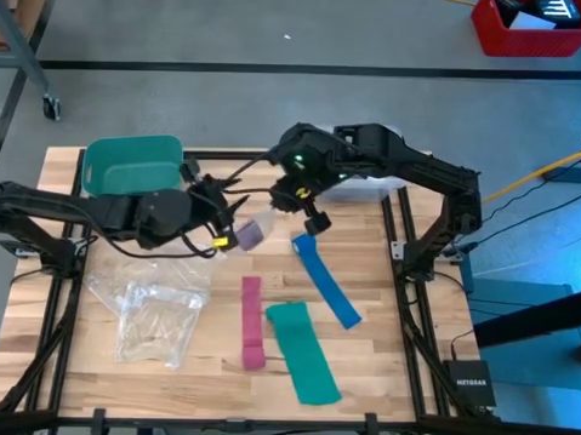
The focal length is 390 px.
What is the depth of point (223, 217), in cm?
69.6
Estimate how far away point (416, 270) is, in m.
0.92
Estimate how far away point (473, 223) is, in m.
0.67
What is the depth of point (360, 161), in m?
0.58
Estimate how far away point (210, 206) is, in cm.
63.1
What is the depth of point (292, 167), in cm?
72.8
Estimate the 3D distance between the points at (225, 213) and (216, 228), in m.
0.03
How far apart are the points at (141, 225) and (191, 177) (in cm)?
13.2
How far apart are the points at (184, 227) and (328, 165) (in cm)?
26.3
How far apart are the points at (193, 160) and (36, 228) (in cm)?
38.5
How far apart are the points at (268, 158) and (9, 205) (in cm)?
45.1
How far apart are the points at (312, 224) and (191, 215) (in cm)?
22.0
